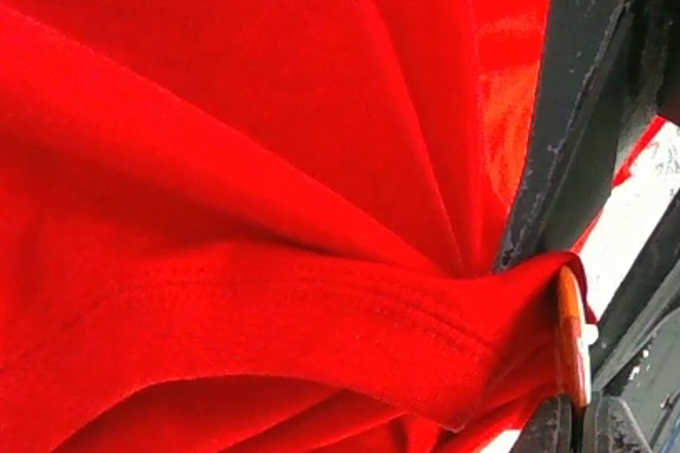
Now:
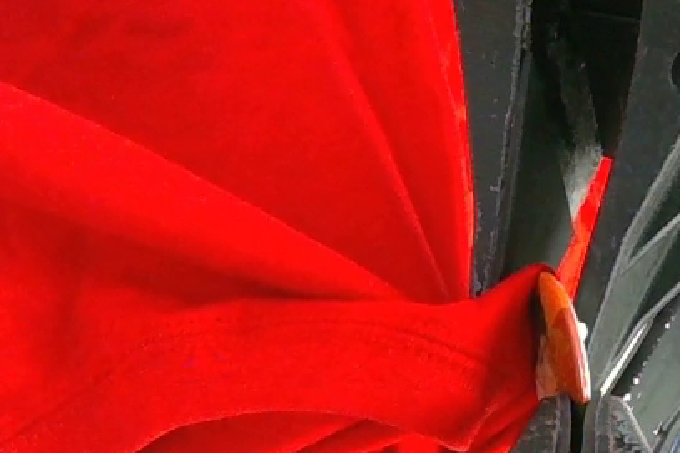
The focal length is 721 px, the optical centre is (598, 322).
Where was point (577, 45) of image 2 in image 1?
moved
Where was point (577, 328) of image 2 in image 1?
moved
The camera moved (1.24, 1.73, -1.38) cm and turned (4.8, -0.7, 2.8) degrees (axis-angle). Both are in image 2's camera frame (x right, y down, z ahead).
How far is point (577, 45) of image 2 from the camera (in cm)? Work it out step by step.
Match in image 1: it moved, so can't triangulate
Depth ≈ 16.5 cm
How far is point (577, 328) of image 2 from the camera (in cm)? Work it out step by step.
Match in image 1: it moved, so can't triangulate
Depth ≈ 14.6 cm
